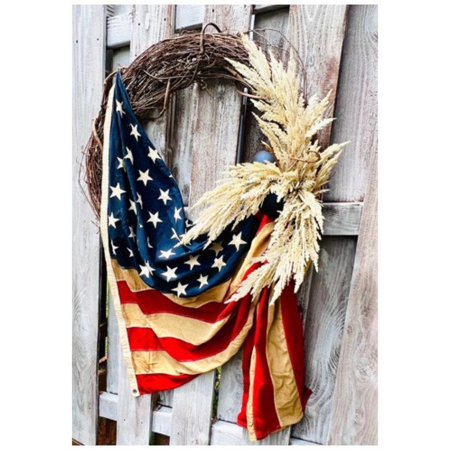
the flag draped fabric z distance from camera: 4.1 ft
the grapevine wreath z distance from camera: 3.5 ft
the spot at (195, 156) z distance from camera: 4.2 ft
